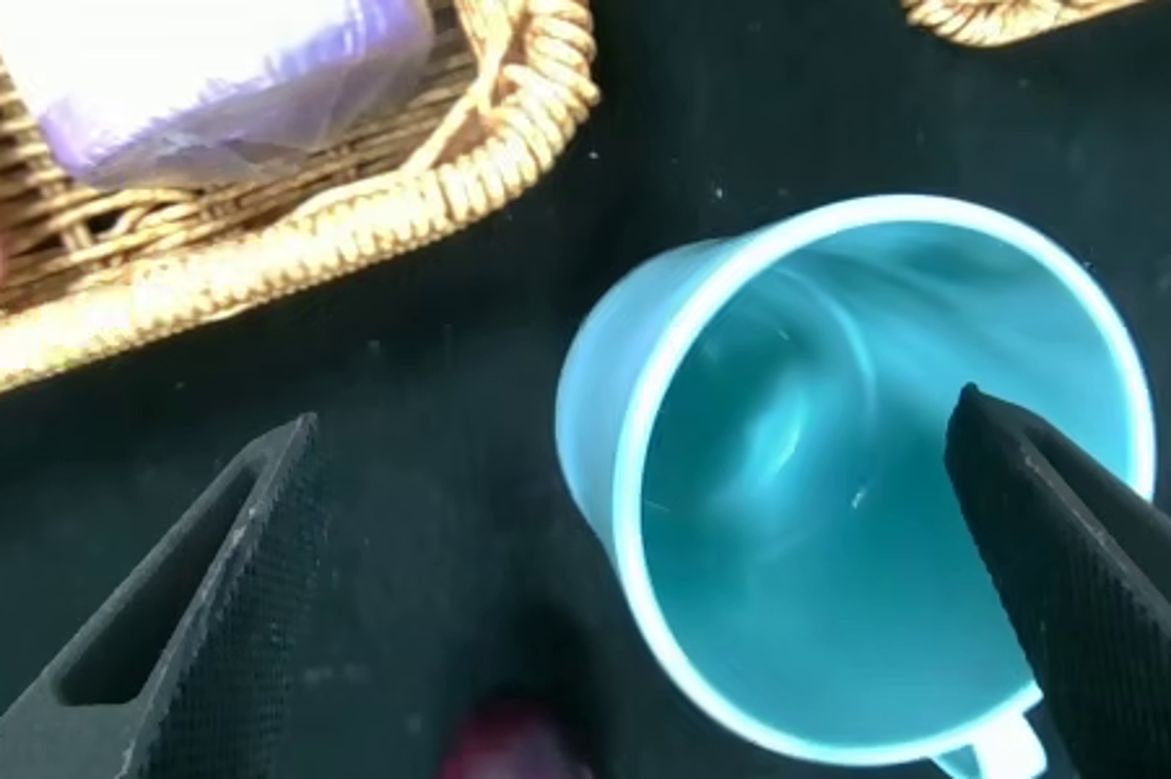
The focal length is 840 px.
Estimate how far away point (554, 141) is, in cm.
11.8
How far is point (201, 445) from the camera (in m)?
0.187
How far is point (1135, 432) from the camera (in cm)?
11.7
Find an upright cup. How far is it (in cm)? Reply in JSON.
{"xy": [860, 476], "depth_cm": 17.5}
